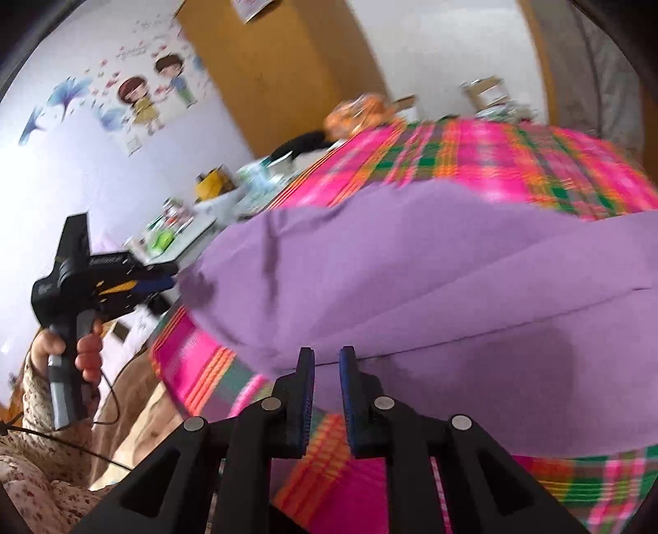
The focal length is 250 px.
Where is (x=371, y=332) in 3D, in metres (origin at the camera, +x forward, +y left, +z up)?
(0.150, -0.027, -0.027)

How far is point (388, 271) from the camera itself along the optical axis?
0.559 feet

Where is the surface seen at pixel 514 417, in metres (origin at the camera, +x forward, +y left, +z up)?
(0.089, -0.097, -0.066)

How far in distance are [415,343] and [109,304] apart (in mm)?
321

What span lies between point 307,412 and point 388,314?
8.9 centimetres

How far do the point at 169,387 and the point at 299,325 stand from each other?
0.179 meters

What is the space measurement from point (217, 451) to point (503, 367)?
13.5 cm

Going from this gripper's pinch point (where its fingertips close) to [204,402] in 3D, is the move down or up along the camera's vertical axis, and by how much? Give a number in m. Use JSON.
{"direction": "down", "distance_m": 0.068}

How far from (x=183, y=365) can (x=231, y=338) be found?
0.271 ft

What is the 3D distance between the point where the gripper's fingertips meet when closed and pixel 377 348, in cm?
3.2

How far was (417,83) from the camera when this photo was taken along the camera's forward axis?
40.81 inches

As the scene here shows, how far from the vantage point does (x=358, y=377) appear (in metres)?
0.093

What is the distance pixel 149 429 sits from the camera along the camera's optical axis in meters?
0.482

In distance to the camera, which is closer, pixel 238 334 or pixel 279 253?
pixel 238 334

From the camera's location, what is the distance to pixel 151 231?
3.251 feet

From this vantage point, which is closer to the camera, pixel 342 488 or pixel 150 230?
pixel 342 488

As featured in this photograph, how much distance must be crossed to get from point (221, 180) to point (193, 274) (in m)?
1.113

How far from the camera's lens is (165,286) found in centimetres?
26.7

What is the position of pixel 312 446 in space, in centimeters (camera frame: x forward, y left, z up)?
(13.7, 0.8, -10.0)

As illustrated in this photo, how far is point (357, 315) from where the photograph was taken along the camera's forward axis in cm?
16.8

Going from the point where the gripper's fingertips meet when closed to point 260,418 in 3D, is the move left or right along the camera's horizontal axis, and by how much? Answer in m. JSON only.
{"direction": "left", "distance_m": 0.022}

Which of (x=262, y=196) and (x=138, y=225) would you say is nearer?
(x=262, y=196)

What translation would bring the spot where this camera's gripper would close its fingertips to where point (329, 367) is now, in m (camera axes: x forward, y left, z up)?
(0.024, -0.001, -0.014)

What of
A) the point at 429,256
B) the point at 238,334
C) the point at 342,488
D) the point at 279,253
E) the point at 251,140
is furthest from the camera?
the point at 251,140

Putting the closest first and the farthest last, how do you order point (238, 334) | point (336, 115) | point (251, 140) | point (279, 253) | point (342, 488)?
point (342, 488)
point (238, 334)
point (279, 253)
point (336, 115)
point (251, 140)

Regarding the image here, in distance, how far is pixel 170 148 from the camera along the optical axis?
1.107 m

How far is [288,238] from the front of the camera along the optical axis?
269mm
